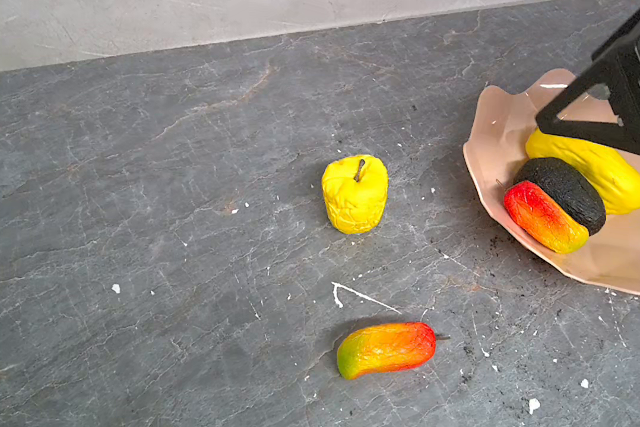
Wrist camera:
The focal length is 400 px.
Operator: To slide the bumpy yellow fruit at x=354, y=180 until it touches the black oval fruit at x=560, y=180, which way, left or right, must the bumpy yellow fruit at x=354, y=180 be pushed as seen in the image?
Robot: right
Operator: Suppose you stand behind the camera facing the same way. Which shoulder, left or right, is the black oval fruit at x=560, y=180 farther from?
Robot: left
